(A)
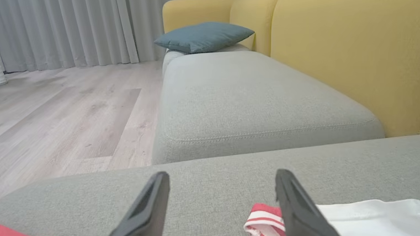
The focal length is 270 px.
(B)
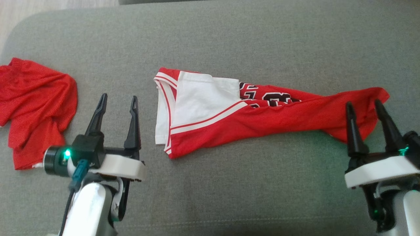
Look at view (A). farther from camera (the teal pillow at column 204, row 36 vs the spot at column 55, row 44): spot at column 55, row 44
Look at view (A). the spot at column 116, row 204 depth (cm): 32.9
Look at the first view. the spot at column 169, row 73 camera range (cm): 121.4
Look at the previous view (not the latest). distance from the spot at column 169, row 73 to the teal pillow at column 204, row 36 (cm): 56.4
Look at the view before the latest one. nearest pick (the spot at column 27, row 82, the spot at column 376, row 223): spot at column 376, row 223
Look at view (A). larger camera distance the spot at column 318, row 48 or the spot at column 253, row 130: spot at column 318, row 48
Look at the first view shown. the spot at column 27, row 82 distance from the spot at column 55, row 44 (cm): 79.2
